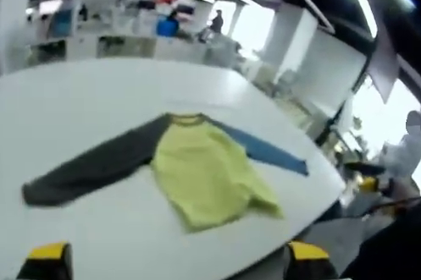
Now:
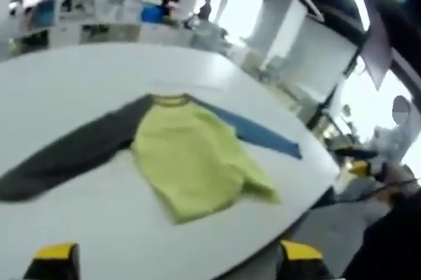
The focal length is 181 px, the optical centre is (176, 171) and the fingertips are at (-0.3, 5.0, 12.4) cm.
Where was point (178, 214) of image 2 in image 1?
[191, 224]
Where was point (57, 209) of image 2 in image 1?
[82, 216]
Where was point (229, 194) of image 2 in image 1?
[236, 209]
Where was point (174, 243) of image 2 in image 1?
[185, 249]
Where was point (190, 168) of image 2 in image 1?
[203, 185]
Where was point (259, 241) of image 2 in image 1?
[262, 251]
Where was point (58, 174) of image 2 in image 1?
[83, 186]
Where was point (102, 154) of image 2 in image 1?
[124, 169]
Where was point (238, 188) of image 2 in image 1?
[245, 204]
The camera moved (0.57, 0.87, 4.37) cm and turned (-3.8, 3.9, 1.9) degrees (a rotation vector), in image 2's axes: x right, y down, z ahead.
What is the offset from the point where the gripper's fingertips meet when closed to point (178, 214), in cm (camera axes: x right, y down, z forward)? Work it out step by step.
In image 1: (191, 224)
Lens distortion: small
With the camera's turn undone = (191, 224) rotated by (3.8, -3.9, -1.9) degrees = (180, 211)
Disparity in y = 211 - 214 = -3 px, too small to triangulate
Estimated depth ≈ 29.9 cm
Right of the camera = (x - centre x) · depth / focal length = (178 - 176) · 29.9 / 181 = 0.3 cm
Down from the camera = (y - centre y) · depth / focal length = (214 - 171) · 29.9 / 181 = 7.1 cm
From the fingertips = (right, down, depth) - fingertips = (0.3, 7.1, 29.9) - (-0.3, 5.0, 12.4) = (0.6, 2.1, 17.5) cm
Would the fingertips close on that exact spot? no
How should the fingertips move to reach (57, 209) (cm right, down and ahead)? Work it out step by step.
In image 1: (82, 216)
Lens distortion: too large to triangulate
Estimated depth ≈ 24.2 cm
Right of the camera ≈ -19.4 cm
Down from the camera ≈ 6.2 cm
From the fingertips = (right, down, depth) - fingertips = (-19.4, 6.2, 24.2) - (-0.3, 5.0, 12.4) = (-19.1, 1.2, 11.8) cm
Would the fingertips close on that exact spot? no
